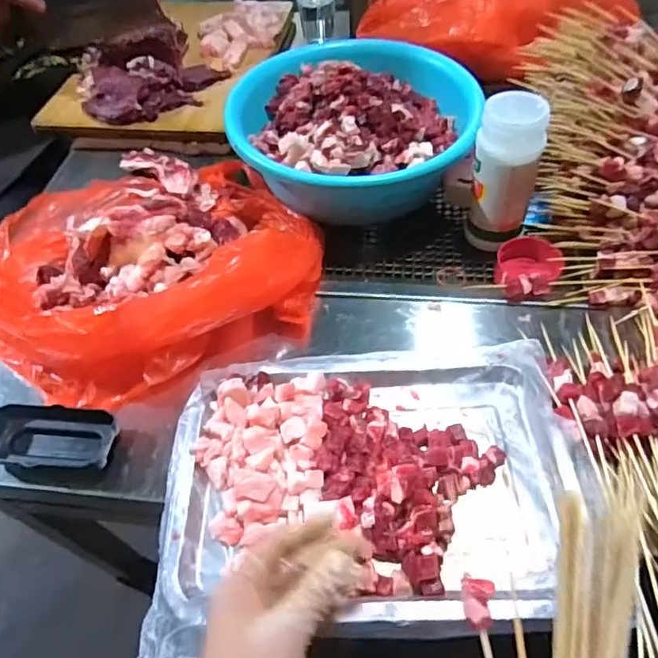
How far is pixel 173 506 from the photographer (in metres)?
0.405

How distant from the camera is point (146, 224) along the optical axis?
0.534 meters

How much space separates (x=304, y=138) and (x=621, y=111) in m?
0.316

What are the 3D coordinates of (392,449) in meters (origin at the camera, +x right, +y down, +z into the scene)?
(0.050, 0.094, 0.411)

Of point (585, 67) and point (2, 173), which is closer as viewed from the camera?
point (585, 67)

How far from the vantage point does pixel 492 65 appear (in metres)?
0.674

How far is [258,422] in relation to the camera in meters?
0.433

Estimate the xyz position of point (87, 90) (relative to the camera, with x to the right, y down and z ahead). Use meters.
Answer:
(-0.343, -0.339, 0.744)

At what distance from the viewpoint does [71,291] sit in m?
0.540

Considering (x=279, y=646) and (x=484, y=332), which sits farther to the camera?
(x=484, y=332)

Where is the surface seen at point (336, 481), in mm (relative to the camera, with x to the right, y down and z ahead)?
(6, 119, 410)

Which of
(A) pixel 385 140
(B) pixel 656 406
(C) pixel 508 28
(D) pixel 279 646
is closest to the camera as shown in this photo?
(D) pixel 279 646

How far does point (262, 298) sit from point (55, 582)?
75.9 centimetres

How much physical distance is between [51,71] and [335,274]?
0.679 meters

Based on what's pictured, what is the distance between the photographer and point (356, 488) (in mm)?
406

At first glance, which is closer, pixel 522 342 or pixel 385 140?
pixel 522 342

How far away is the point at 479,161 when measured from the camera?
0.524m

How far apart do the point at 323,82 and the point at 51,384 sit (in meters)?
0.426

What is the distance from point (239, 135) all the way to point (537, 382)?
403mm

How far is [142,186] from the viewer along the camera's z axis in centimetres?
65.7

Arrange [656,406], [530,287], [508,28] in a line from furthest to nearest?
[508,28] > [530,287] > [656,406]

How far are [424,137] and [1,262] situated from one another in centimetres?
46.1

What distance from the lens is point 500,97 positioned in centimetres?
49.6
